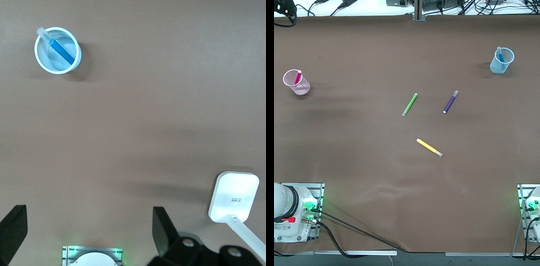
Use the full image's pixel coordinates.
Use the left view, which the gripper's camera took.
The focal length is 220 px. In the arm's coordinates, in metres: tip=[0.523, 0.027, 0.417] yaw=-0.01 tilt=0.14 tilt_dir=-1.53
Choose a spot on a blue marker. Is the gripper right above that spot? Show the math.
Blue marker: at (61, 50)
Going straight down, the gripper lands at: (98, 116)
Error right in the picture ≈ -0.076 m
Error up in the picture ≈ 0.157 m
Picture right, in the arm's axes = (cos(yaw), sin(yaw)) = (cos(-0.01), sin(-0.01)) = (1.000, -0.010)
Picture up, in the arm's axes = (-sin(yaw), cos(yaw)) = (0.010, 1.000)
Move = error right × picture right + error up × picture up = -0.076 × (1.000, -0.010) + 0.157 × (0.010, 1.000) = (-0.074, 0.158) m
Target = tip + move = (0.523, 0.027) + (-0.074, 0.158) = (0.449, 0.185) m
Distance to move = √((-0.074)² + 0.158²) = 0.174 m
Lined up (within 0.02 m)? 0.174 ≥ 0.02, so no
